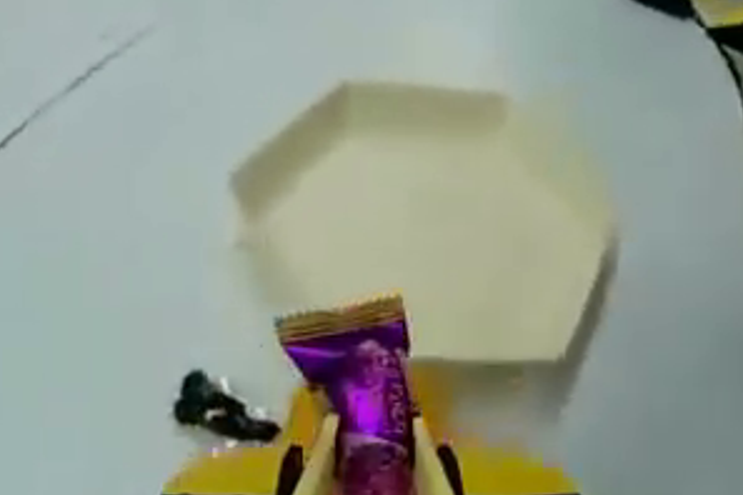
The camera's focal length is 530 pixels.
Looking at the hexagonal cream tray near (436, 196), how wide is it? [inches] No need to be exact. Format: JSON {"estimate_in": 8}
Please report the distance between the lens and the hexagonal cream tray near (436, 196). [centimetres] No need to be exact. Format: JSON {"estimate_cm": 32}
